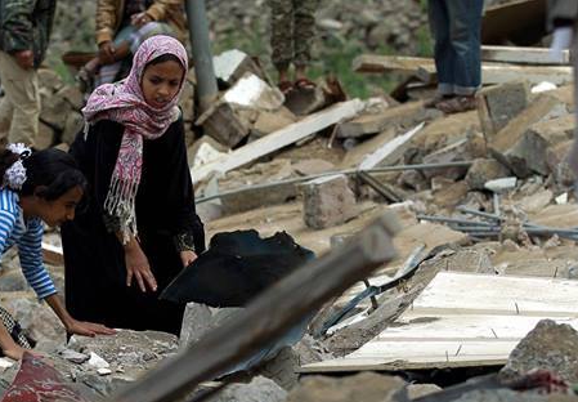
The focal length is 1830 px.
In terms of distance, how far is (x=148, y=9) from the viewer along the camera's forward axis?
12426 mm

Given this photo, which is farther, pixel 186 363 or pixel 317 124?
pixel 317 124

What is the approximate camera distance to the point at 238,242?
7410 millimetres

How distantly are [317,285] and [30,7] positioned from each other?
28.6ft

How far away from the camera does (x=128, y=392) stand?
365cm

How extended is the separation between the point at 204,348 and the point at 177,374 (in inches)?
2.8

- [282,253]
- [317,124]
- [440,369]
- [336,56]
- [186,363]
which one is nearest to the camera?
[186,363]

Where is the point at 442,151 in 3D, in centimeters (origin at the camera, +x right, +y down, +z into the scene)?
(99, -32, 1186)

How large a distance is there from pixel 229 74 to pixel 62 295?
5.21 meters

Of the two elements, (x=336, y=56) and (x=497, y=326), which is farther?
(x=336, y=56)

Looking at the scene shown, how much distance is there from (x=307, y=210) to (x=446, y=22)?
7.49 feet

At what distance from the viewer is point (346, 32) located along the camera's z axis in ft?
63.1

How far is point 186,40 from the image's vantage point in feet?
45.5

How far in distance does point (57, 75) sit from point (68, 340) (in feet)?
24.5

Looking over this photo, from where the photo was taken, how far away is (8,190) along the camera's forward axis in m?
6.62

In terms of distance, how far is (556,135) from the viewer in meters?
10.4

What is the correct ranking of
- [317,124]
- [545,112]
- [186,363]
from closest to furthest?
[186,363]
[545,112]
[317,124]

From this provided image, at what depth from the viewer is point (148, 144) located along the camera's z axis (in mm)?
7705

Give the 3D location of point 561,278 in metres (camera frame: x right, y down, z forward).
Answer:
(1.01, 0.29, 6.83)

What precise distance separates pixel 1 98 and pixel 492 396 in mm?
9099

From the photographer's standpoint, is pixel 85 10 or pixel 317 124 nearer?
pixel 317 124

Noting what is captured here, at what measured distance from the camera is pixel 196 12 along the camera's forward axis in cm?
1346

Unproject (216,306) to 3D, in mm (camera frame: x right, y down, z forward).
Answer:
(-285, 415, 7216)
